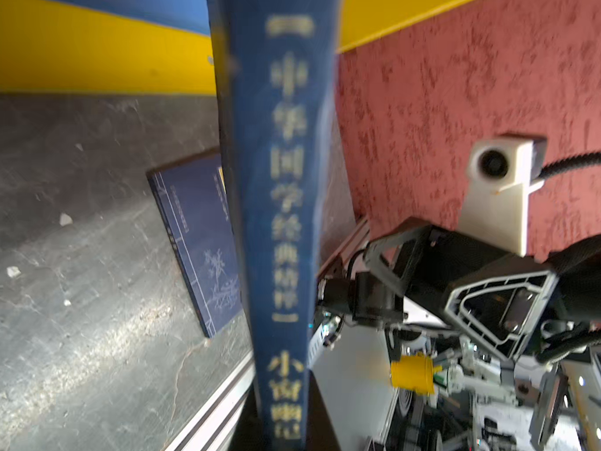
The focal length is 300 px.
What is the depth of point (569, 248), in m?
0.251
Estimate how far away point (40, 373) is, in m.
0.226
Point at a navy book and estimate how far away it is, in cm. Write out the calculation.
Pixel: (189, 191)
Endpoints: (182, 162), (237, 313)
Span in pixels = √((237 − 182)² + (313 − 162)²) = 161 px
Physical span ≈ 18.8 cm
Depth = focal length × physical span / span in pixels = 300 × 18.8 / 161 = 35.0 cm
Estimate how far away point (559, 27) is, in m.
0.524
